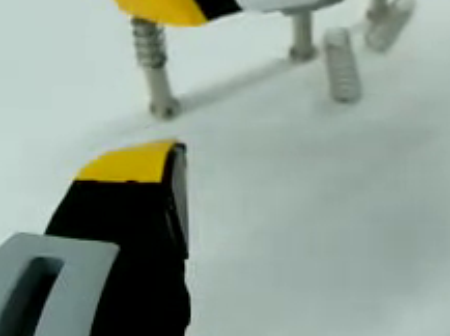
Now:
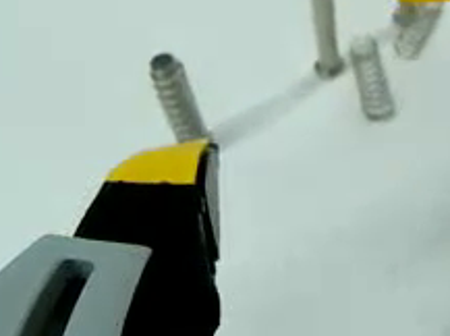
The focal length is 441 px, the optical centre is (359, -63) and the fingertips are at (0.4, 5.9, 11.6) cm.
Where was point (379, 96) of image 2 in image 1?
[348, 81]
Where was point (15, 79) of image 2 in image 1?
out of view
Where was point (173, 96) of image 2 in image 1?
[151, 55]
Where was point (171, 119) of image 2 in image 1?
[146, 82]
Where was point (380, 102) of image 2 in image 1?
[349, 87]
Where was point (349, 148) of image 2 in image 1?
[316, 125]
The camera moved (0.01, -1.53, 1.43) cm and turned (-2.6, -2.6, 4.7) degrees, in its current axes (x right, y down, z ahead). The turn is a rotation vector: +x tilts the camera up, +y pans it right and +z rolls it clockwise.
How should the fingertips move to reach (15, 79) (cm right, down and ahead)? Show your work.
Same point in image 1: out of view, so can't triangulate
Estimated depth ~ 21.7 cm
Right of the camera ~ -23.0 cm
Down from the camera ~ 9.5 cm
From the fingertips = (right, down, depth) - fingertips = (-23.0, 9.5, 21.7) - (0.4, 5.9, 11.6) = (-23.4, 3.6, 10.1) cm
Between the fingers? no
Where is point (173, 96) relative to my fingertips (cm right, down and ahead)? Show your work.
Same point in image 1: (151, 55)
Lens distortion: too large to triangulate
Estimated depth ~ 17.0 cm
Right of the camera ~ -8.1 cm
Down from the camera ~ 6.9 cm
From the fingertips = (right, down, depth) - fingertips = (-8.1, 6.9, 17.0) - (0.4, 5.9, 11.6) = (-8.5, 1.0, 5.4) cm
Between the fingers? no
